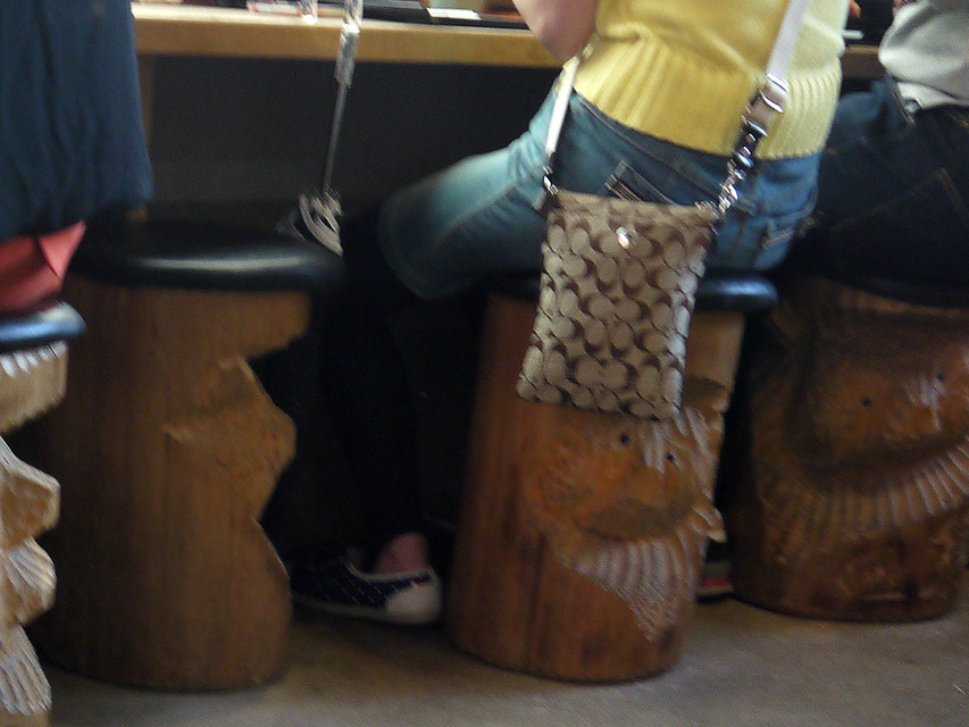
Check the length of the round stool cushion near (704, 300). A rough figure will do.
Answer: 0.3 meters.
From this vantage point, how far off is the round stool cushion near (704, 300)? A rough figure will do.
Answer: 2.6 meters.
